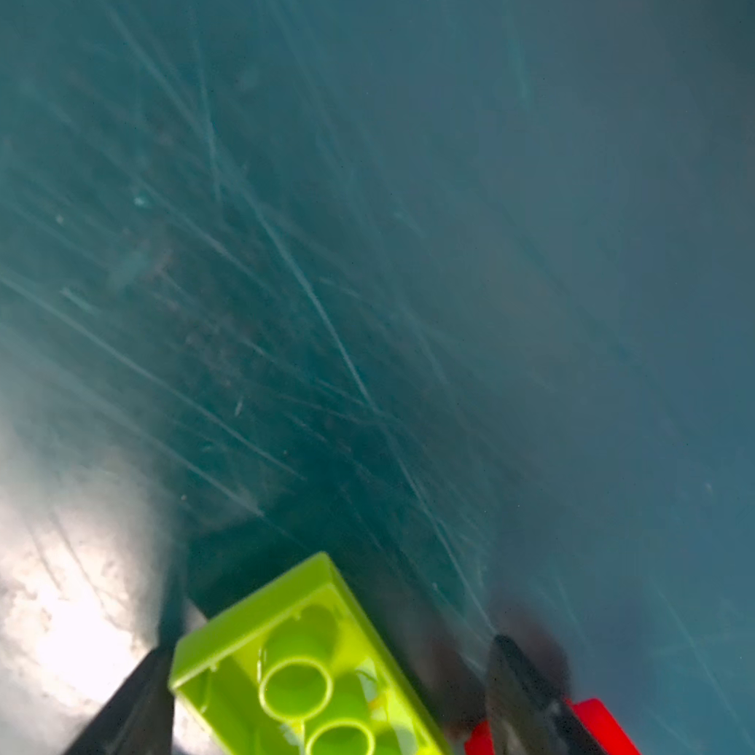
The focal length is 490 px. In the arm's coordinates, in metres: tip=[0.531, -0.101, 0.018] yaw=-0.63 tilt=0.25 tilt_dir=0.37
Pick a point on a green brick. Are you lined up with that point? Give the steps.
Green brick: at (304, 687)
Spot straight below the gripper: (326, 661)
Error right in the image ≈ -0.004 m
Error up in the image ≈ 0.001 m
Image right, in the arm's axes = (cos(yaw), sin(yaw)) = (cos(-0.63), sin(-0.63)) = (0.808, -0.589)
Image up, in the arm's axes = (-sin(yaw), cos(yaw)) = (0.589, 0.808)
Move = error right · image right + error up · image up = -0.004 · (0.808, -0.589) + 0.001 · (0.589, 0.808) = (-0.003, 0.003) m
Goal = tip + move = (0.531, -0.101) + (-0.003, 0.003) = (0.528, -0.098) m
Distance to move = √((-0.003)² + 0.003²) = 0.004 m
Lined up (within 0.02 m)? 0.004 < 0.02, so yes
